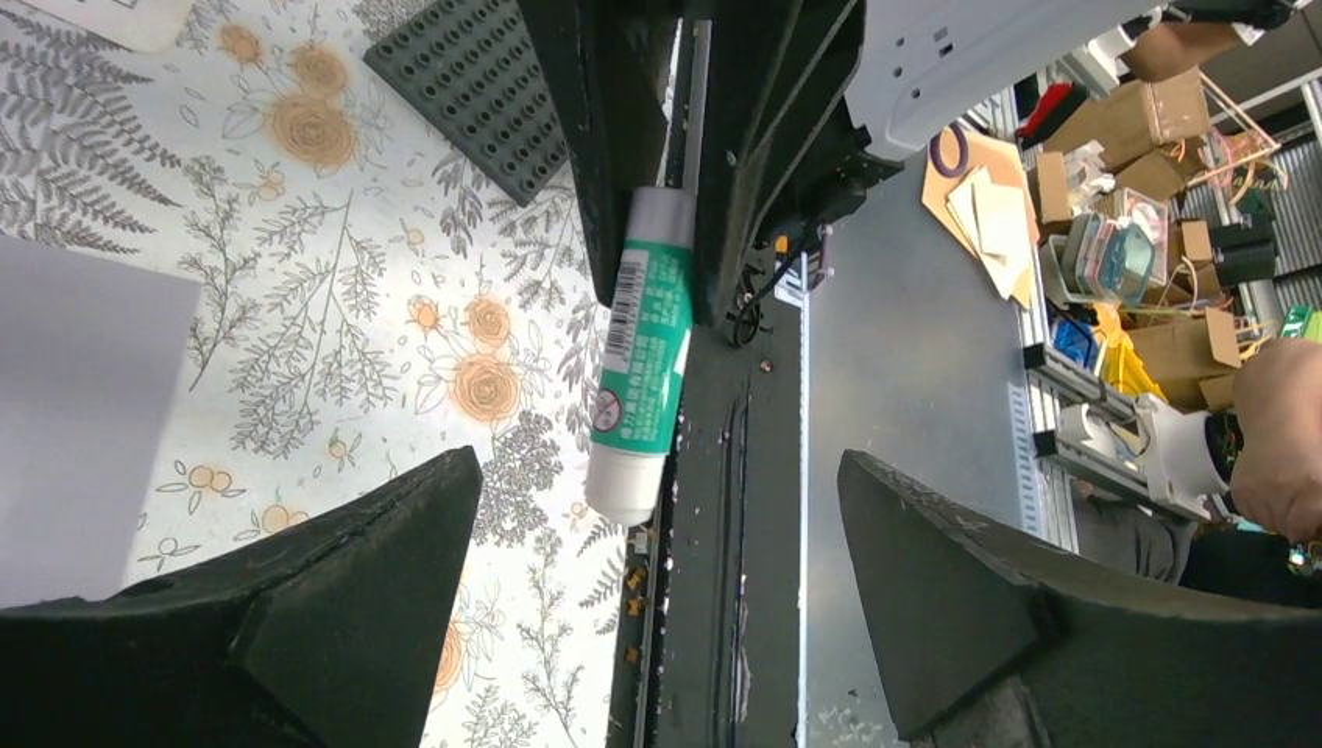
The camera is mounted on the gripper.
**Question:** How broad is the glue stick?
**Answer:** 0.019 m

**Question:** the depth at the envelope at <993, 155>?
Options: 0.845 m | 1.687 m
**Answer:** 0.845 m

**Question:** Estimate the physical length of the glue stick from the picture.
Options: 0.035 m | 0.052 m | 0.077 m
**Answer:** 0.077 m

